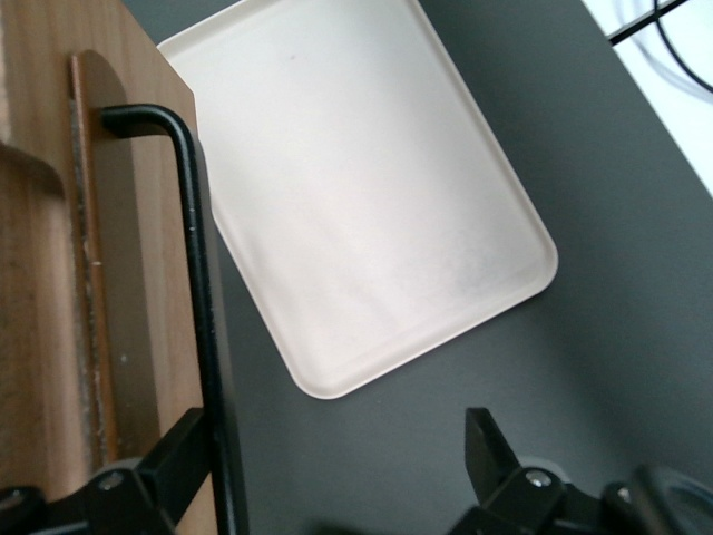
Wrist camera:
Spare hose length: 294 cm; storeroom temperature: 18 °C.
Is the point at [670, 276] or is the point at [33, 346] the farther one from the camera? Answer in JSON.
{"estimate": "point at [670, 276]"}
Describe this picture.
An empty, pale rectangular tray with rounded corners lies on a dark grey surface, beside a wooden object with a black handle and with black gripper parts at the bottom edge.
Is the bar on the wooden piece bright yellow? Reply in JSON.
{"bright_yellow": false, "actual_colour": "black"}
Find the distance between the black bar handle at [198, 291] and the camera. Measure in inches. No need to be exact. Answer in JSON.
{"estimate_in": 6}
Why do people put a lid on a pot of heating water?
A lid keeps the heat in, so the water boils sooner.
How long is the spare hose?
294 cm
